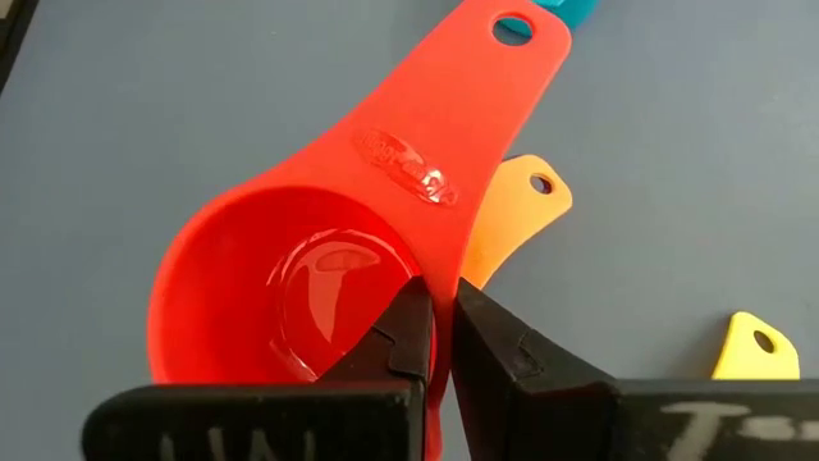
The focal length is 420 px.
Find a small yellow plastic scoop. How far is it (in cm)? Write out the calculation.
Location: (758, 357)
Edges: (724, 345), (793, 346)
Size in pixels = sqrt((793 - 724)^2 + (346 - 345)^2) = 69 px
Physical size ≈ 2.7 cm
Distance = focal length * physical size / size in pixels = 420 * 2.7 / 69 = 16.4 cm
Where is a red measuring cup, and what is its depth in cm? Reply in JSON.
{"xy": [291, 260], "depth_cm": 13.1}
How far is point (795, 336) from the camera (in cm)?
17.0
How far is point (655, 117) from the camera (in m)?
0.202
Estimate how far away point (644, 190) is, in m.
0.191
